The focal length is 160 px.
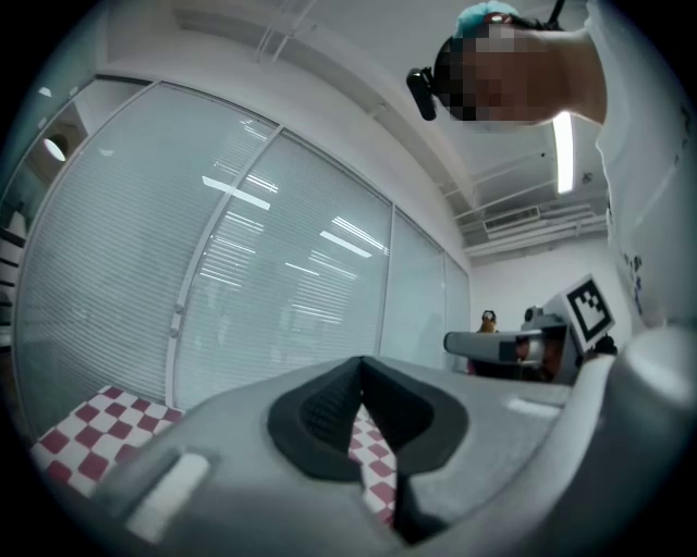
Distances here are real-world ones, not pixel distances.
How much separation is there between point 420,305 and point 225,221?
66.38 inches

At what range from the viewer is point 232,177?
729mm

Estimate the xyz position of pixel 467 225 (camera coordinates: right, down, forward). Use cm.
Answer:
(230.8, -102.7, 276.9)

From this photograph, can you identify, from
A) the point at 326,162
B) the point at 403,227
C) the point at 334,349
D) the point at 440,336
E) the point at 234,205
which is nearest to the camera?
the point at 234,205

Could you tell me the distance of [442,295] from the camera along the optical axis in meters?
1.89

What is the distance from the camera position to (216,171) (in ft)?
2.20

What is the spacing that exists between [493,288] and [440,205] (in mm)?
1805

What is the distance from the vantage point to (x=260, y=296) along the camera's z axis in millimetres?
769

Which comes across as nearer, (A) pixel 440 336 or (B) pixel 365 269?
(B) pixel 365 269

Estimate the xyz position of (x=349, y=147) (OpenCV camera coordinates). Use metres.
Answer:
(-0.016, -1.222, 1.302)

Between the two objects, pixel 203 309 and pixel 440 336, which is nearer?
pixel 203 309

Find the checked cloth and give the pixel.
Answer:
(92, 430)

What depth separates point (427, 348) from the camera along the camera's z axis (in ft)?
5.03

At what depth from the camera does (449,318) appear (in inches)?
76.16

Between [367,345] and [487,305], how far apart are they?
2.67m

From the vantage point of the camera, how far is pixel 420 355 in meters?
1.45

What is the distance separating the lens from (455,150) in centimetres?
172.2

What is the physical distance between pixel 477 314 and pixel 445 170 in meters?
2.53
